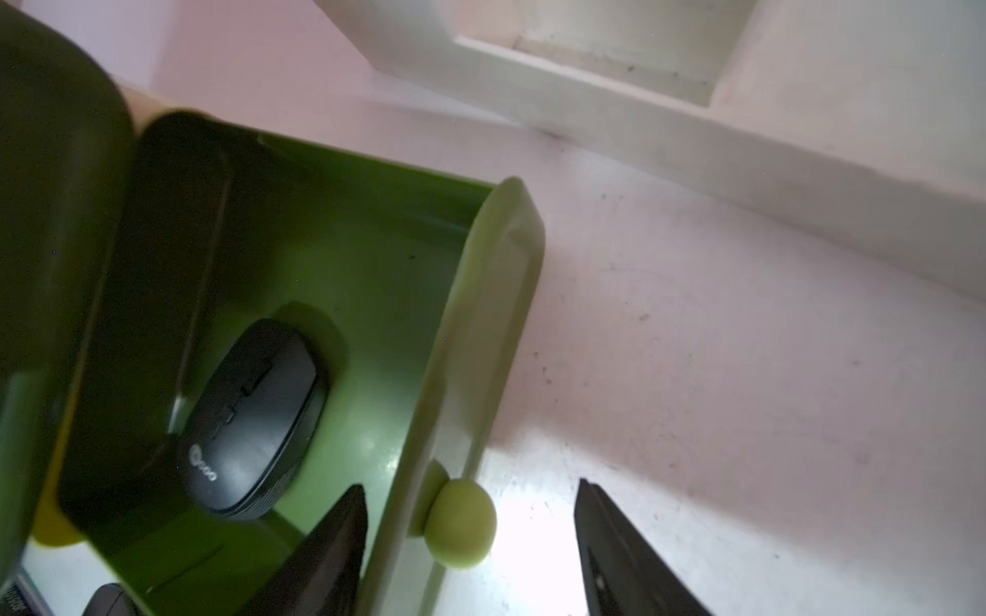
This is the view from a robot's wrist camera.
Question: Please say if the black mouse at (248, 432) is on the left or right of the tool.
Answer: To bring the tool in line with the black mouse at (248, 432), nudge it left.

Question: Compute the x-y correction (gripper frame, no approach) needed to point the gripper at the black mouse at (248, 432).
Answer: The in-plane displacement from the gripper axis to the black mouse at (248, 432) amounts to 0.113 meters left and 0.038 meters down.

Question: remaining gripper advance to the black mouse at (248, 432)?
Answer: Measured along the approach axis, the fingertips are short of the black mouse at (248, 432) by 0.062 meters.

